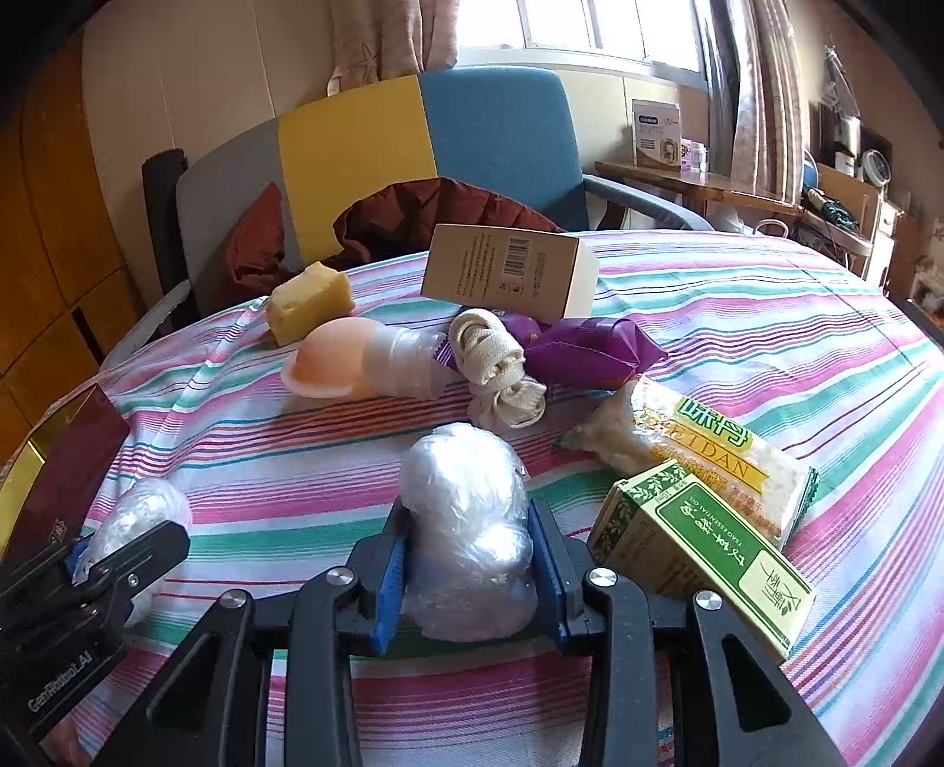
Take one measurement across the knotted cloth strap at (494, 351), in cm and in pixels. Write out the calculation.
Real size: about 4.9 cm
Edges: (483, 310), (514, 427)
Size in pixels = sqrt((514 - 483)^2 + (427 - 310)^2) = 121 px
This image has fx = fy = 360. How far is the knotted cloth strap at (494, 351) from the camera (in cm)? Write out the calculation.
Distance = focal length * real size / size in pixels = 360 * 4.9 / 121 = 14.6 cm
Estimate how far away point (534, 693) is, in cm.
8.1
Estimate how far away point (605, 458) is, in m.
0.133
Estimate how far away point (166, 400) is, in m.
0.229
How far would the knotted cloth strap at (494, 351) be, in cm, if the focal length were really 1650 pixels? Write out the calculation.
Distance = focal length * real size / size in pixels = 1650 * 4.9 / 121 = 66.8 cm
